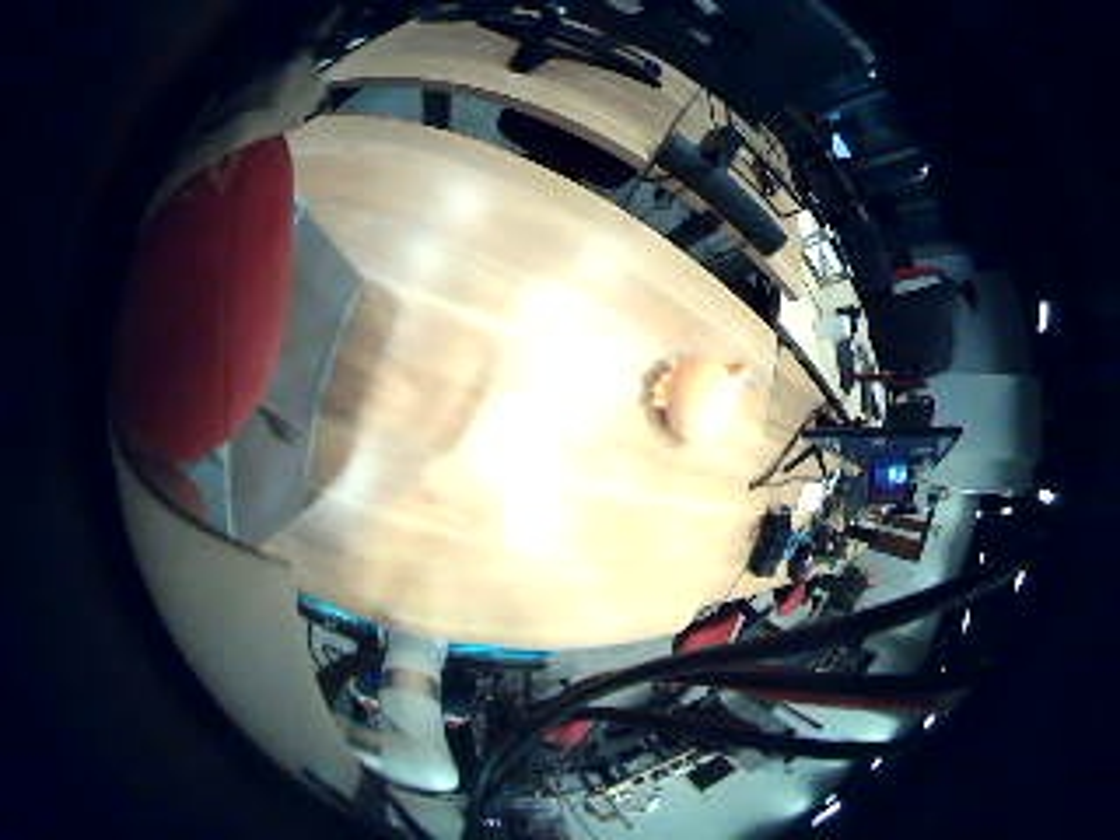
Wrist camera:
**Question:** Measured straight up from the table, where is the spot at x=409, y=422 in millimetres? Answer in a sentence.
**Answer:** It's 0 millimeters up.

